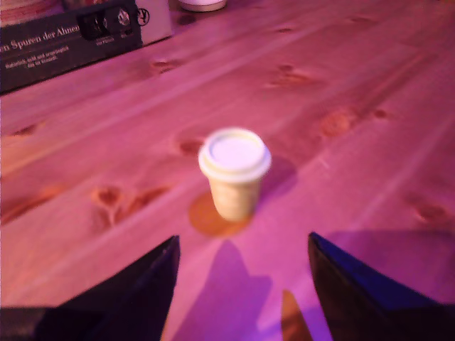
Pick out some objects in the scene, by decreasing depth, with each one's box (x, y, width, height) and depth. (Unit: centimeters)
1. black cardboard box: [0, 0, 172, 93], 29.2 cm
2. small white cup: [198, 128, 74, 93], 15.5 cm

